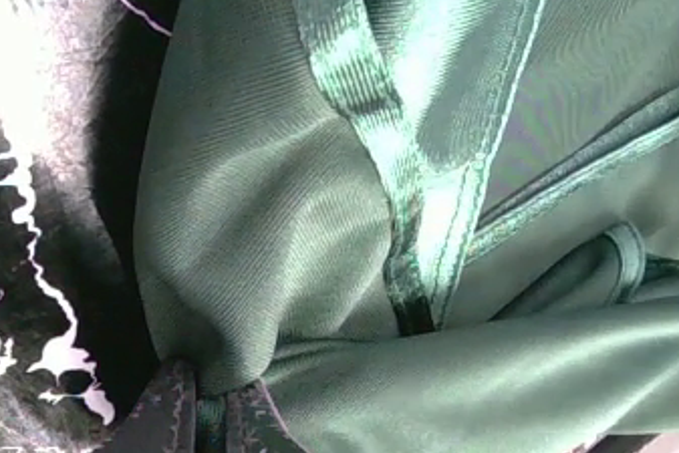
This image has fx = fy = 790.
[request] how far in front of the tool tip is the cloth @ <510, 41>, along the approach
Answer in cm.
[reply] 4.3
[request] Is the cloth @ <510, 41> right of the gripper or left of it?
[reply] right
